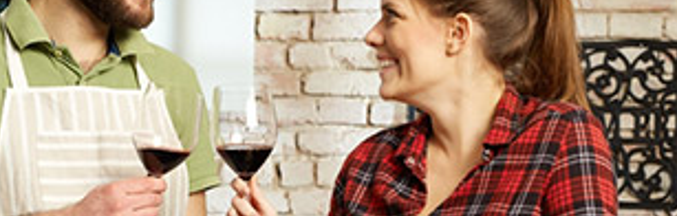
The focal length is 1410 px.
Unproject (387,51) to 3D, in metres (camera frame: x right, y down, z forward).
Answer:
(0.07, -0.08, 1.96)

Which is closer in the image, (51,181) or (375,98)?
(51,181)

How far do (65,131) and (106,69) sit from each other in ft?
0.41

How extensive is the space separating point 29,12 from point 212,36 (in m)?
1.49

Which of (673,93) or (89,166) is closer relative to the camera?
(89,166)

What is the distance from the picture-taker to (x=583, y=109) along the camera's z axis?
6.39 ft

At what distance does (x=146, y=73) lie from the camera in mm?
2263

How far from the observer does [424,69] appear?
6.37 feet

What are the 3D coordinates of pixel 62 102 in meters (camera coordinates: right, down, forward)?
(-0.42, -0.01, 2.14)

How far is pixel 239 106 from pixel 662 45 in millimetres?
1867

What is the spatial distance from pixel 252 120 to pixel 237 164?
2.4 inches

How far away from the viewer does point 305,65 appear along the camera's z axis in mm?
3652

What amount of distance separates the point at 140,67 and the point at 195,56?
139 cm

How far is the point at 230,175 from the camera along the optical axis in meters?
3.72

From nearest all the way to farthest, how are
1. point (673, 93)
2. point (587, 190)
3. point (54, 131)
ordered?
1. point (587, 190)
2. point (54, 131)
3. point (673, 93)

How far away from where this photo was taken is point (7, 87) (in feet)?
6.88

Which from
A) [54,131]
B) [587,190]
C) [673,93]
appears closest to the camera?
[587,190]

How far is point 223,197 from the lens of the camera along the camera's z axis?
3735 millimetres

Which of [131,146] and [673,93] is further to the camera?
[673,93]

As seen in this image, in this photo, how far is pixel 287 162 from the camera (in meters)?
3.66

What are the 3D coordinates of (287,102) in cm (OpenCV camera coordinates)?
(-13, -1, 366)

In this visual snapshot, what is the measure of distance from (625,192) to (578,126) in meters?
1.67

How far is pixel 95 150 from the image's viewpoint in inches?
85.7
